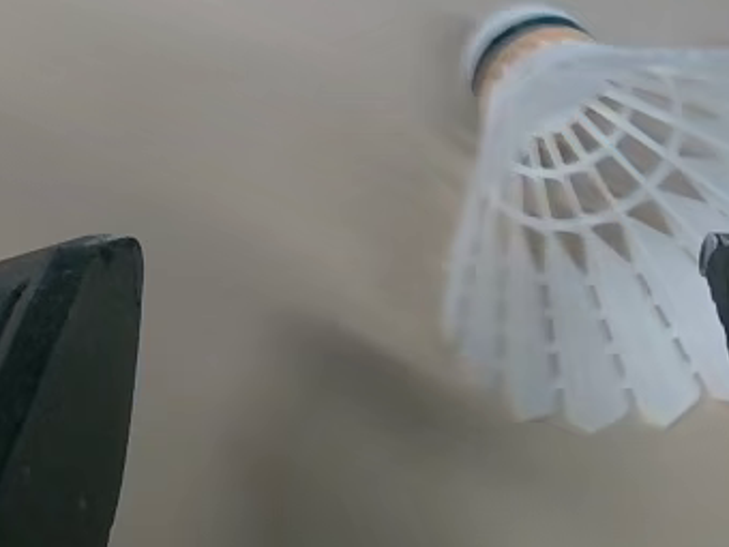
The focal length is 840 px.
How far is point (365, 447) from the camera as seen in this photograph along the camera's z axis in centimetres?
12.7

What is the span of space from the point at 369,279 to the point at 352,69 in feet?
0.189

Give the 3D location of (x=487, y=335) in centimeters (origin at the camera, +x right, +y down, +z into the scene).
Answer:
(2.1, 1.0, 14.5)

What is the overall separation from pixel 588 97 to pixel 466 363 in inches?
2.46

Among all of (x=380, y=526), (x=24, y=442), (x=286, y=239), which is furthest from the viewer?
(x=286, y=239)

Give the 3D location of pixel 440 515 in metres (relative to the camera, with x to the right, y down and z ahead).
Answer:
(0.010, 0.034, 0.122)

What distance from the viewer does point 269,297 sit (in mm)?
141

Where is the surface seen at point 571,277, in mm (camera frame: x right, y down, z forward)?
(38, 0, 158)

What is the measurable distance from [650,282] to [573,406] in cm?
3.5

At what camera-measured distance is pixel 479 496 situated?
125 mm

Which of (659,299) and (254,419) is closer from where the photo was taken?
(254,419)

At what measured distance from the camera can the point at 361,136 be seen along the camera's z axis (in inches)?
6.70

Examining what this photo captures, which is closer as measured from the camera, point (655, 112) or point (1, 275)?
point (1, 275)

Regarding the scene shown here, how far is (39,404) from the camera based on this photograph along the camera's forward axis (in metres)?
0.065

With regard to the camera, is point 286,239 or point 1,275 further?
point 286,239

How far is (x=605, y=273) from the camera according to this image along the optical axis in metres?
0.160

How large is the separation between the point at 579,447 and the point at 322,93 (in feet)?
0.290

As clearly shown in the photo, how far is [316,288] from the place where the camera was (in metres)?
0.144

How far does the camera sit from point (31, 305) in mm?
71

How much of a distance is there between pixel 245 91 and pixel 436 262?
5.5cm

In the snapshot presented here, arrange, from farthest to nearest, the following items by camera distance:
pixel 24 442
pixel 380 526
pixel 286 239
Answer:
1. pixel 286 239
2. pixel 380 526
3. pixel 24 442

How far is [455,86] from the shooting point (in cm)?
18.5

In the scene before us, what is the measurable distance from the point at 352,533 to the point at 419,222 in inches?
2.46
